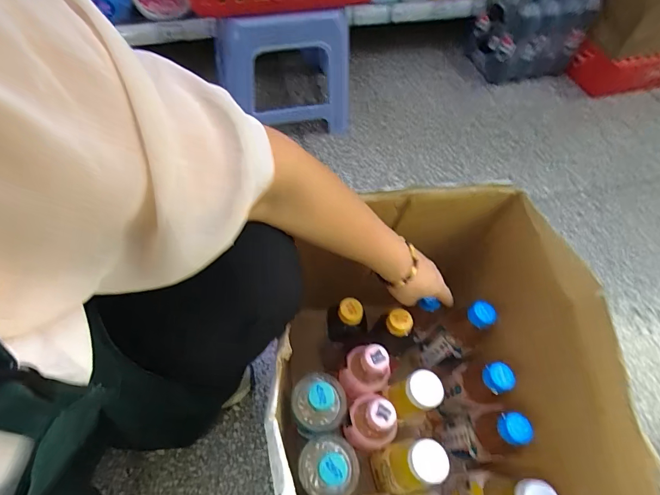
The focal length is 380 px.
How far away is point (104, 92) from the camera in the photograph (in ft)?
0.504

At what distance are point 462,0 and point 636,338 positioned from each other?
1.125 m

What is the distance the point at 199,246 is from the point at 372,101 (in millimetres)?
1002

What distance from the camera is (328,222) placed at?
31.6 centimetres

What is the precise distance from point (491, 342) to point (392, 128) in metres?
0.689

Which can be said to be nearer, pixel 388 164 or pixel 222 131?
pixel 222 131

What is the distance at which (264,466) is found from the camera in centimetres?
57.0

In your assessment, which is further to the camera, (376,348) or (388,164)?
(388,164)

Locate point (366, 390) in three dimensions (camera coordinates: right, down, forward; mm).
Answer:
(45, 182, 482)

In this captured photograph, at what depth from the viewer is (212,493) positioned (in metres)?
0.543

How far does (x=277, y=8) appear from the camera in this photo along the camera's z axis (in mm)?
754

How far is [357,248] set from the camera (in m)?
0.356

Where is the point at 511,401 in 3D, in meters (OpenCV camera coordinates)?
(0.241, 0.205, 0.515)

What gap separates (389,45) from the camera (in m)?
1.292

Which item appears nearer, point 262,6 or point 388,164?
point 262,6

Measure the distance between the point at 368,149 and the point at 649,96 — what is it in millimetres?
973

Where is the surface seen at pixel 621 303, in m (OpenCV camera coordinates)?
(0.577, 0.113, 0.787)

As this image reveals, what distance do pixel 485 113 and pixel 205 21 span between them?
30.95 inches

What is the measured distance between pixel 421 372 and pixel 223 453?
341 mm

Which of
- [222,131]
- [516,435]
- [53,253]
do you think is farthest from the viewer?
[516,435]

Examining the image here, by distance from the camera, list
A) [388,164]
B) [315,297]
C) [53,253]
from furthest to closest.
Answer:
[388,164]
[315,297]
[53,253]

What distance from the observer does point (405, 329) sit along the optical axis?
50.1cm

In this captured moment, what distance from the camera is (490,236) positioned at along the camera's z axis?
20.75 inches
